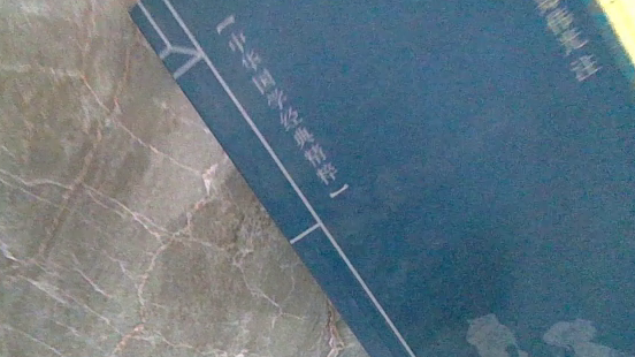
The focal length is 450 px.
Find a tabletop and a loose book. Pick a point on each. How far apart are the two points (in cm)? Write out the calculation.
Tabletop: at (75, 174), depth ≈ 12.2 cm
Loose book: at (443, 162), depth ≈ 10.6 cm
Gap across the image ≈ 9.5 cm
Depth gap = 12.2 − 10.6 = 1.6 cm
Distance = √(gap across the image² + depth gap²) = √(9.5² + 1.6²) = 9.6 cm
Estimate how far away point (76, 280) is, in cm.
12.8
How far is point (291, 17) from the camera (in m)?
0.102
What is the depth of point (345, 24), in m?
0.101
